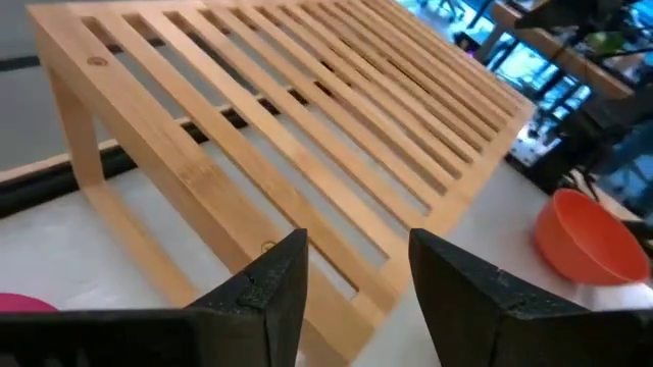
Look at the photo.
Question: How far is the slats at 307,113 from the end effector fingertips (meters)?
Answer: 0.127 m away.

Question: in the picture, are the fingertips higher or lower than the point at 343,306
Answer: In the picture, the fingertips appear higher than the point at 343,306.

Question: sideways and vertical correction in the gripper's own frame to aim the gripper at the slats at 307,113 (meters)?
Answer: The gripper should go 0.025 m to the left and 0.026 m up.

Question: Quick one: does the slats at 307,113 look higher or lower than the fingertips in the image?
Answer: In the image, the slats at 307,113 appears higher than the fingertips.

